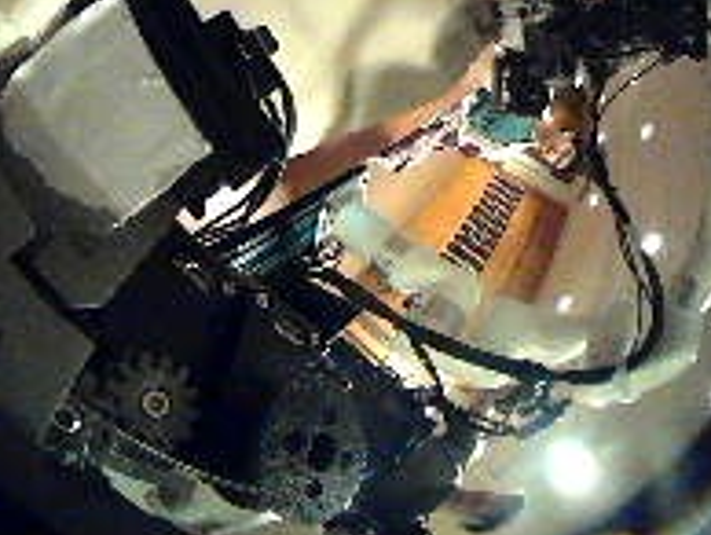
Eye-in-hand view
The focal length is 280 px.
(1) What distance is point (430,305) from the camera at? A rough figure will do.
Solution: Roughly 51 cm.
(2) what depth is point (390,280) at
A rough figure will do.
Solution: Around 54 cm.
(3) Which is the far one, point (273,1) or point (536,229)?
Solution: Point (536,229) is further.
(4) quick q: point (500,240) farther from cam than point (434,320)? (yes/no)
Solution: Yes
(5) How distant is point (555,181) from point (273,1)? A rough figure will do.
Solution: Looks like 732 cm.
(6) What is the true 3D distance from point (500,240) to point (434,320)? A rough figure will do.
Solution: Best guess: 579 cm.
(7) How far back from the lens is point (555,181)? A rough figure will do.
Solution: 561 cm, roughly.
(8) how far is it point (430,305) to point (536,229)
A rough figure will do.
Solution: Approximately 614 cm.
